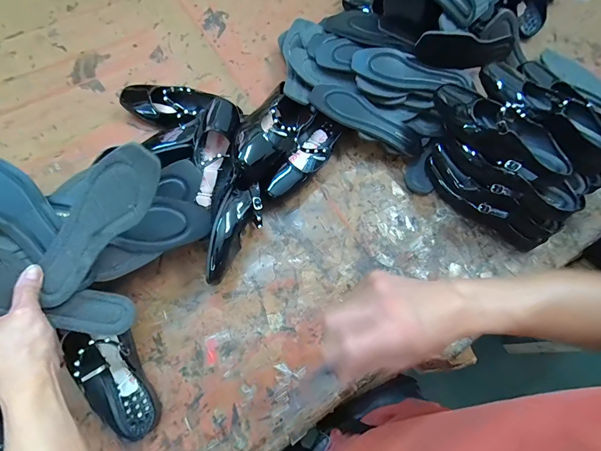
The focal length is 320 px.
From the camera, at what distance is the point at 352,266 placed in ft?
1.71

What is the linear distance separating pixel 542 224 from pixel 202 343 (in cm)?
54.6

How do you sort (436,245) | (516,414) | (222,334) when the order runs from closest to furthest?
(516,414)
(222,334)
(436,245)

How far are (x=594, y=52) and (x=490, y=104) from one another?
49.9 centimetres

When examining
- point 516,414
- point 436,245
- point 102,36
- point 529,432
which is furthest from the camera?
point 102,36

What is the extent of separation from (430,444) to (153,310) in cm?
40.4

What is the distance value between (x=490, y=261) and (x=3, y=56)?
103.9 centimetres

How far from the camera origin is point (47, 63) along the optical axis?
0.67 m

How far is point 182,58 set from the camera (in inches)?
26.97

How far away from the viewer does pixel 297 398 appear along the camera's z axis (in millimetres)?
455

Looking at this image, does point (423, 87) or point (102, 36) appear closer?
point (423, 87)

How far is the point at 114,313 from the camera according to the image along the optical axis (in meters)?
0.41

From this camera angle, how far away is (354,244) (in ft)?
1.75

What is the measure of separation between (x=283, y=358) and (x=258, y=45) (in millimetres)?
627

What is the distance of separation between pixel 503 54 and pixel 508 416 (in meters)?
0.66

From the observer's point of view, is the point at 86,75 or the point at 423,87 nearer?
the point at 423,87

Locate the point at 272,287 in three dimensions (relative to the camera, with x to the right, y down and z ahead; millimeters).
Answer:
(-45, 99, 510)

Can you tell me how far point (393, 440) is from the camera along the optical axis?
1.283 feet

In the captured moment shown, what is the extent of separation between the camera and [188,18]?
0.71 metres

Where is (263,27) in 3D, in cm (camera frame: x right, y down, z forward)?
(-8.4, -44.4, 70.7)

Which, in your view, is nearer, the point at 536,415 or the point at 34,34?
the point at 536,415

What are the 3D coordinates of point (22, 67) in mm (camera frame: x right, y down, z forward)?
(-584, -332, 655)

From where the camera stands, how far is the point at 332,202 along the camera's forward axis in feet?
1.83
